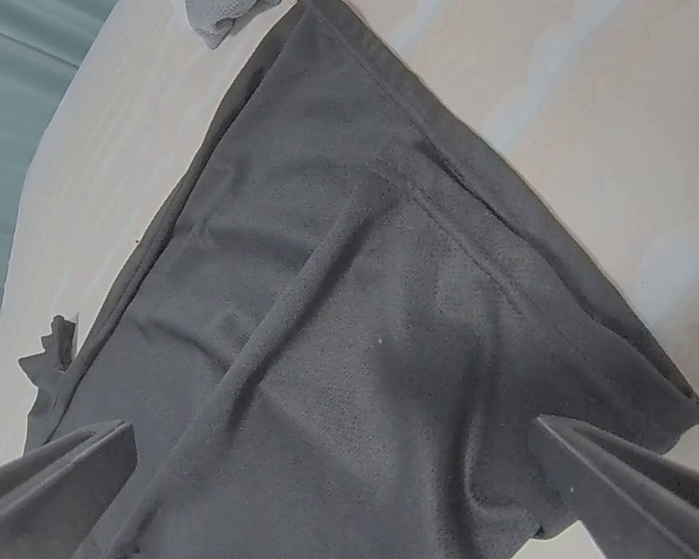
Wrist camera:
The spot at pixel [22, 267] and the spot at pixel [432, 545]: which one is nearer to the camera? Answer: It looks like the spot at pixel [432, 545] is nearer.
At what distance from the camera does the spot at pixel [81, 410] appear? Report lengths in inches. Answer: The depth is 13.8 inches.
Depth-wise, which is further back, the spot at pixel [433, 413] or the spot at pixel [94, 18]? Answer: I think the spot at pixel [94, 18].
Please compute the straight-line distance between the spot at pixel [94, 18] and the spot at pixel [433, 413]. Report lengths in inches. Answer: That's roughly 64.5 inches.
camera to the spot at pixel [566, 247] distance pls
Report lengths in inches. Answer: Somewhere near 4.9 inches.
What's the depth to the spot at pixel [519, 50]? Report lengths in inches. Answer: I'd estimate 5.7 inches.
